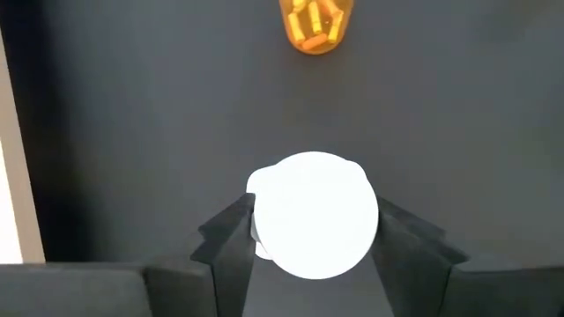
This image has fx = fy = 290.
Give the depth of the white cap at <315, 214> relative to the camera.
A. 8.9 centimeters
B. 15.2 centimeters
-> A
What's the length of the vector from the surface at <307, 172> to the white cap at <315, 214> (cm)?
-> 1.3 centimeters
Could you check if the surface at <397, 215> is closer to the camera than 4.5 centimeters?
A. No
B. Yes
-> A
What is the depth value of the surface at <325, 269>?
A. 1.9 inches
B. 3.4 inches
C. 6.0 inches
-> B
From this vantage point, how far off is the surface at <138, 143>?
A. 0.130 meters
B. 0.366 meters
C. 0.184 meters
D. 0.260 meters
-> C
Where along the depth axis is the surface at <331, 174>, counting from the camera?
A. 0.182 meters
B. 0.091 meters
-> B
